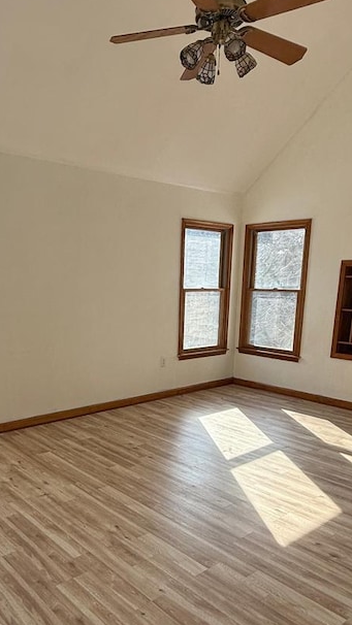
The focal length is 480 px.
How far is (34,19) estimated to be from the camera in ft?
11.6

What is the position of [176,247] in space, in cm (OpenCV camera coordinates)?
(-2, -73, 593)

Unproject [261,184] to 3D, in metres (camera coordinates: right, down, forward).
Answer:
(1.05, -1.55, 6.51)

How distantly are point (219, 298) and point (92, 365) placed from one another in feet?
7.40

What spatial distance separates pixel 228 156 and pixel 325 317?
2163 millimetres

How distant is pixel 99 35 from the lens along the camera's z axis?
3870 mm

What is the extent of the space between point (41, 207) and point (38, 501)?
109 inches

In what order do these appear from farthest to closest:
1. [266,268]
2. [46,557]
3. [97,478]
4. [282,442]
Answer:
[266,268] → [282,442] → [97,478] → [46,557]

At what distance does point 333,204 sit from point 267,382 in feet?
7.41

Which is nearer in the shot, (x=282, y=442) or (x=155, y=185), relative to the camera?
(x=282, y=442)

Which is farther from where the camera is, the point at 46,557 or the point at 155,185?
the point at 155,185

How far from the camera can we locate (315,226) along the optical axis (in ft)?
19.5

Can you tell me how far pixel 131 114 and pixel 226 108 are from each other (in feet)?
3.50

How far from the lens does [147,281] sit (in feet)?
18.4

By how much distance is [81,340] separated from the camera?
498cm

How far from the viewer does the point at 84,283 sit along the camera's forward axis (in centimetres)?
498

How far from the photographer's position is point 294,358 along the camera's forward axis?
606cm

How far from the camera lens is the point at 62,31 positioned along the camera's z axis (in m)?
3.71

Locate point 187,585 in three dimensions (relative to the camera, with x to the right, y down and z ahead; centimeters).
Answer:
(6, 133, 215)

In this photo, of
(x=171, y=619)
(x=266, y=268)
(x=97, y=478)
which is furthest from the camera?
(x=266, y=268)

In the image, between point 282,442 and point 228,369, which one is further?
point 228,369

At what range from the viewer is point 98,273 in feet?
16.8

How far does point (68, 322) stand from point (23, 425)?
1.14 m
